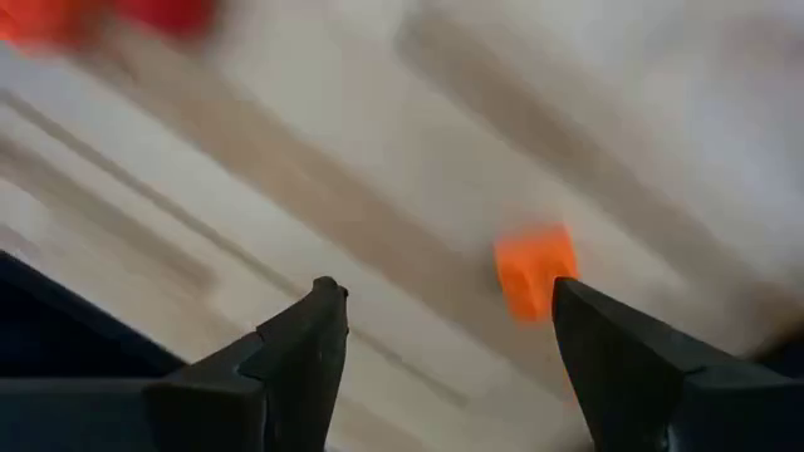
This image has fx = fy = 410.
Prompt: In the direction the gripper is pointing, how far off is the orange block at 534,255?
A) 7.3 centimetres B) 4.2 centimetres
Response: A

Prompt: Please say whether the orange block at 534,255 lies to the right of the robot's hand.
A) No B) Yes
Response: B

